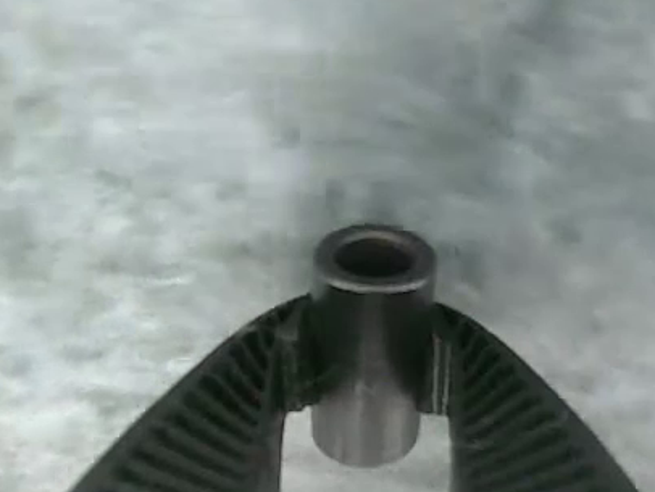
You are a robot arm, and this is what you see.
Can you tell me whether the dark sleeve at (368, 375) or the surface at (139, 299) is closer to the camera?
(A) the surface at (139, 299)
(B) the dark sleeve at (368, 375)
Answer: (B) the dark sleeve at (368, 375)
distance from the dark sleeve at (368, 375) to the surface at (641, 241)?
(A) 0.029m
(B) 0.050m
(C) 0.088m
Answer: (B) 0.050m
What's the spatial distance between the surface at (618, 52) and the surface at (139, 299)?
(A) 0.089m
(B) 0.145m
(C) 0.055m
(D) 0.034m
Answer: (A) 0.089m
